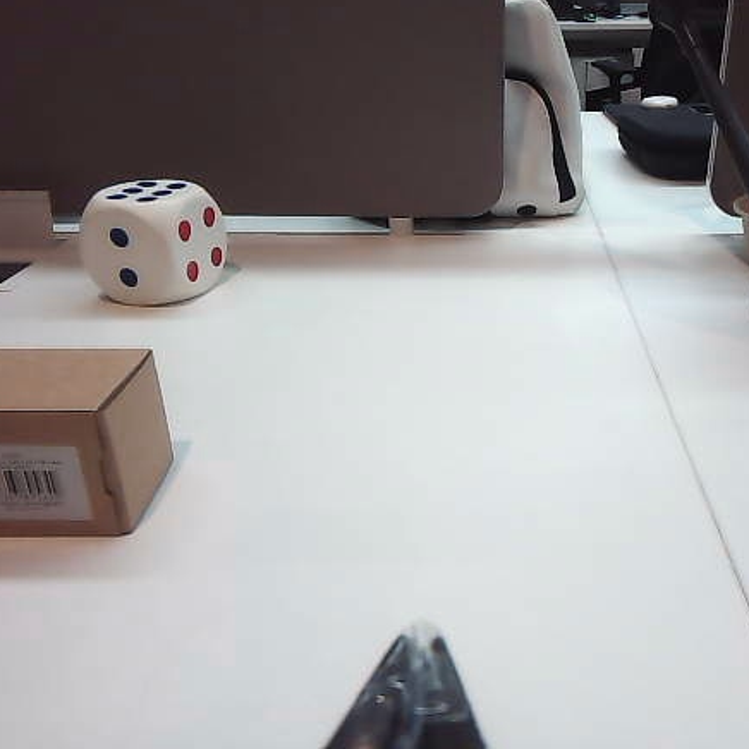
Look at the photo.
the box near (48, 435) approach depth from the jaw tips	203 millimetres
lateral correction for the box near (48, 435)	left
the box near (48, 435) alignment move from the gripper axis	left 189 millimetres, down 135 millimetres
